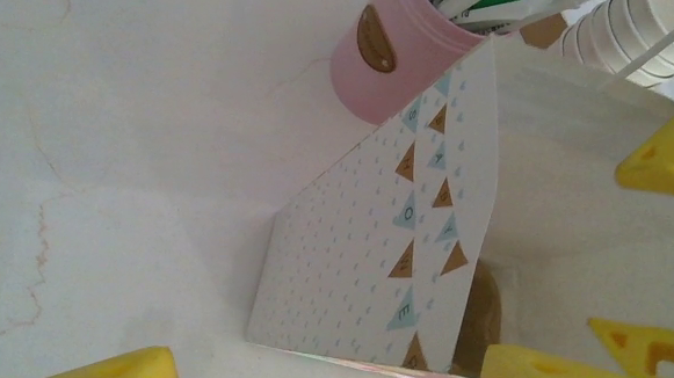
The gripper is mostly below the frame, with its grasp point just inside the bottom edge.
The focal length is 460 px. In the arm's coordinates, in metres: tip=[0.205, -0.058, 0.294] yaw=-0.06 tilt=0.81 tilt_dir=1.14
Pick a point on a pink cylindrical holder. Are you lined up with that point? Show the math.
Pink cylindrical holder: pixel (403, 43)
Spot straight below the gripper: (198, 346)
Offset right in the picture ≈ 0.126 m
Offset up in the picture ≈ 0.218 m
Picture right, in the arm's axes = (cos(yaw), sin(yaw)) = (cos(-0.06), sin(-0.06)) = (0.998, -0.060)
Picture up, in the arm's axes = (-sin(yaw), cos(yaw)) = (0.060, 0.998)
Move = offset right × picture right + offset up × picture up = 0.126 × (0.998, -0.060) + 0.218 × (0.060, 0.998) = (0.139, 0.210) m
Target = tip + move = (0.205, -0.058) + (0.139, 0.210) = (0.344, 0.152) m
Distance to move = √(0.139² + 0.210²) = 0.252 m
Lined up (within 0.02 m)? 0.252 ≥ 0.02, so no
